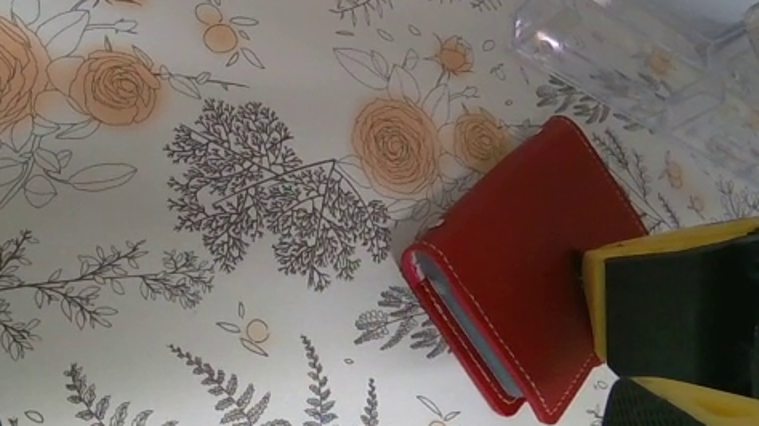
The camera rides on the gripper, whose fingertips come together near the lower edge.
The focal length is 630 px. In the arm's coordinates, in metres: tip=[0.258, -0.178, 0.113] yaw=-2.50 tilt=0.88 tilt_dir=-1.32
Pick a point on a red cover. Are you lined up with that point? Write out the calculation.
Red cover: pixel (503, 249)
Spot straight below the gripper: (152, 409)
Offset right in the picture ≈ 0.115 m
Offset up in the picture ≈ 0.052 m
Picture right, in the arm's axes = (cos(yaw), sin(yaw)) = (cos(-2.50), sin(-2.50)) = (-0.801, -0.598)
Picture up, in the arm's axes = (-sin(yaw), cos(yaw)) = (0.598, -0.801)
Move = offset right × picture right + offset up × picture up = 0.115 × (-0.801, -0.598) + 0.052 × (0.598, -0.801) = (-0.061, -0.110) m
New position = tip + move = (0.258, -0.178) + (-0.061, -0.110) = (0.197, -0.288) m
Distance to move = √((-0.061)² + (-0.110)²) = 0.126 m
Lined up (within 0.02 m)? 0.126 ≥ 0.02, so no
